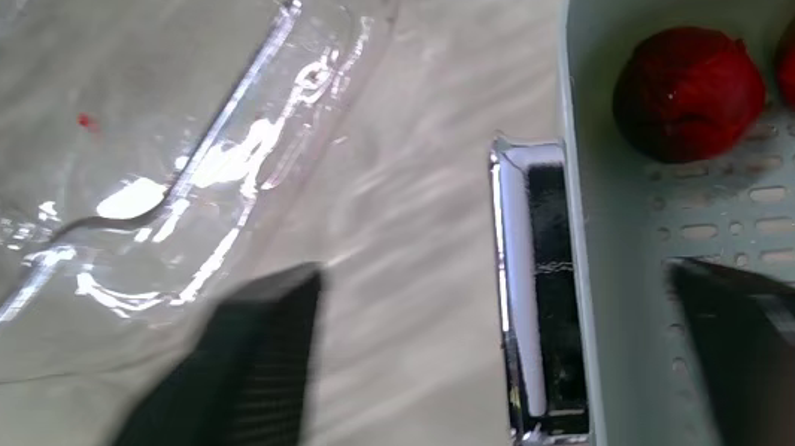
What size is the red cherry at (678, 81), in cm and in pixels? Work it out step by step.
Actual span: about 3.1 cm
Endpoints: (653, 36), (719, 154)
Span in the image = sqrt((719 - 653)^2 + (154 - 36)^2) = 135 px
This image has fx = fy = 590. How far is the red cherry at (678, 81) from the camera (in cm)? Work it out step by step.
Distance from the camera = focal length * actual span / span in the image = 590 * 3.1 / 135 = 13.5 cm
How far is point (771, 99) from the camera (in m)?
0.144
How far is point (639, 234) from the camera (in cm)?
14.4
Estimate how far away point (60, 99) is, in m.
0.171
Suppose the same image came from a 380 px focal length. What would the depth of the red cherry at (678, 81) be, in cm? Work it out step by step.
Distance from the camera = focal length * actual span / span in the image = 380 * 3.1 / 135 = 8.7 cm
